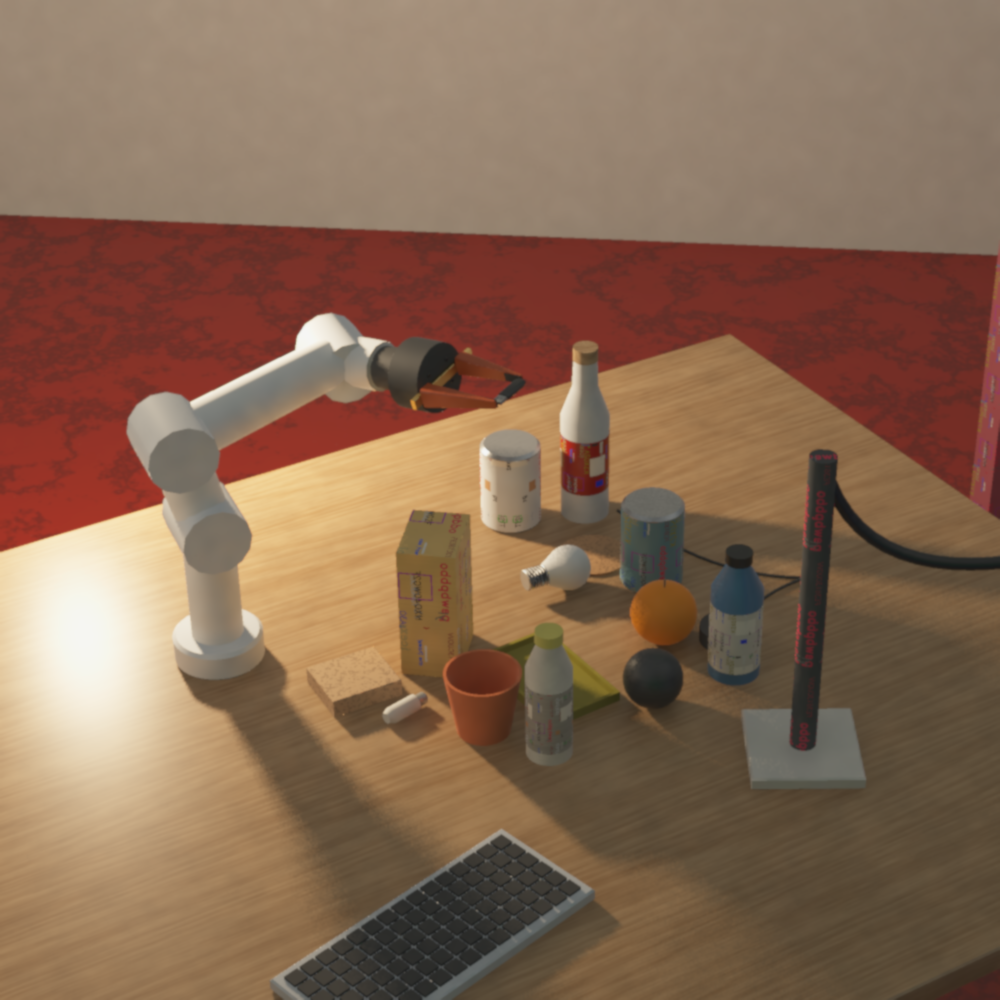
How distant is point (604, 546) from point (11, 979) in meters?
0.928

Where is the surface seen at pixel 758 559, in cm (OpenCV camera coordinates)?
(31.1, 7.2, 264.6)

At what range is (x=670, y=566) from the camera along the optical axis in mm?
2563

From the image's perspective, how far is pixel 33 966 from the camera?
207.9 cm

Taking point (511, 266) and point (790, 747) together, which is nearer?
point (790, 747)

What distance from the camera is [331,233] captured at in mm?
4870

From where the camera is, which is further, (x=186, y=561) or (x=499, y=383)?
(x=499, y=383)

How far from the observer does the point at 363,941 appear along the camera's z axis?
2079 millimetres

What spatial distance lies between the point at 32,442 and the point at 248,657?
178.5 cm

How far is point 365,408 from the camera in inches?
165.53

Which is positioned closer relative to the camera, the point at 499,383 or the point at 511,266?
the point at 499,383

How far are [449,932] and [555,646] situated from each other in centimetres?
32.6

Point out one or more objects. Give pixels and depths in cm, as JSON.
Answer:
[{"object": "bottle", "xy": [736, 619], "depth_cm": 238.6}, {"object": "plug", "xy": [405, 708], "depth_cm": 238.3}]

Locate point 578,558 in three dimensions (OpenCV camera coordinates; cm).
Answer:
(9.2, 6.8, 256.8)

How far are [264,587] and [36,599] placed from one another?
0.269m

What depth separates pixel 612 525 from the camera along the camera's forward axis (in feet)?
8.906

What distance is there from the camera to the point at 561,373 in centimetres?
431.0

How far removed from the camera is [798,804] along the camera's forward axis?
226.1cm
